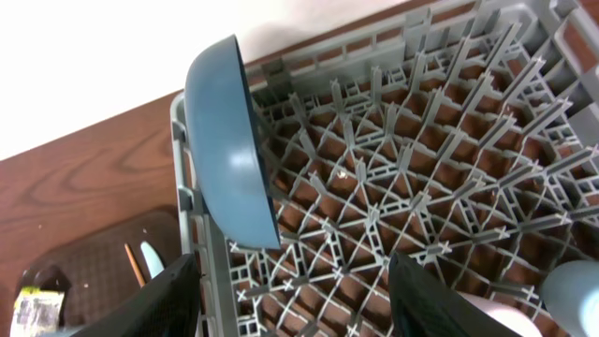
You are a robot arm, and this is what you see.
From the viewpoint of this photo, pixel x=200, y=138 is 0.211 m away.
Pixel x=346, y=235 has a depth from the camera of 0.385 m.
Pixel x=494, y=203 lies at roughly 0.351 m from the camera.
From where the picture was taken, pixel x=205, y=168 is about 0.214 m away.
